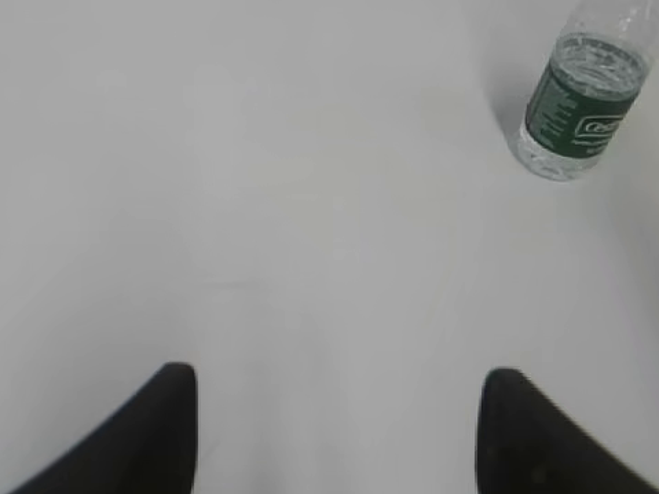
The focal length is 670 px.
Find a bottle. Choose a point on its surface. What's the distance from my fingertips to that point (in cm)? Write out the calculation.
Where the fingertips would meet: pixel (345, 396), depth ≈ 12.0 cm
Bottle: pixel (588, 69), depth ≈ 41.7 cm
Ahead = object depth - fingertip depth = 41.7 - 12.0 = 29.7 cm
Right of the fingertips ≈ 15.4 cm
Down from the fingertips ≈ -12.3 cm
Straight-line distance = √(ahead² + right² + down²) = √(29.7² + 15.4² + (-12.3)²) = 35.6 cm
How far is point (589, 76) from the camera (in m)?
0.416
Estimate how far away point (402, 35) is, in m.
0.568
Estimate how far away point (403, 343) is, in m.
0.381
